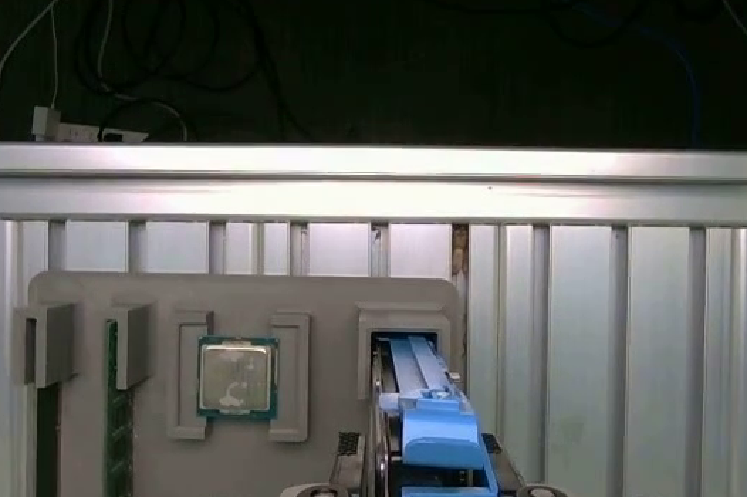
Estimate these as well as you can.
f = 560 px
* **the processor chip grip opening:** 4 centimeters
* **lens-to-processor chip distance:** 26 centimeters
